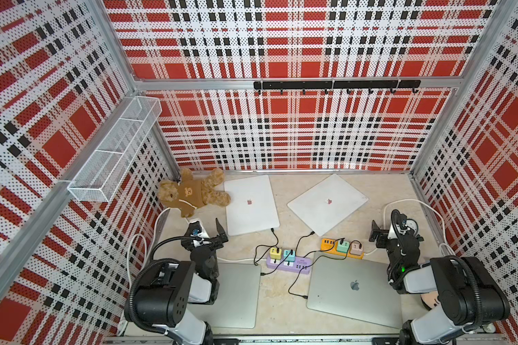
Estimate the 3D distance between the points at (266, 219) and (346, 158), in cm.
51.7
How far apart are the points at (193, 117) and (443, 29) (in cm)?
94.0
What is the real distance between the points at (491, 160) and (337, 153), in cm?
59.6
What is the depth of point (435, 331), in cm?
56.8
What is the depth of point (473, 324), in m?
0.494
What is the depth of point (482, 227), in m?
0.861
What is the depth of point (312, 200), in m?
1.127
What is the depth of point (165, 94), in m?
0.957
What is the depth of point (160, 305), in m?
0.455
